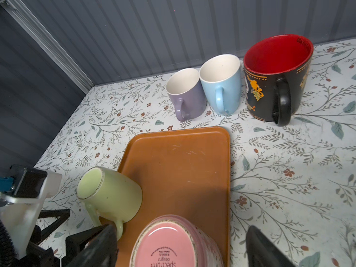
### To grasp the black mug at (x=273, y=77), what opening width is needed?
The black mug at (x=273, y=77) is approximately 10.4 centimeters in width.

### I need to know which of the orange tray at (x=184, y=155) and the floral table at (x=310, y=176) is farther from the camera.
Between the floral table at (x=310, y=176) and the orange tray at (x=184, y=155), the one that lies farther from the camera is the orange tray.

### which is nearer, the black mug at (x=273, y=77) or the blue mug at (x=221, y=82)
The black mug at (x=273, y=77) and the blue mug at (x=221, y=82) differ in depth, and the closer of them is the black mug.

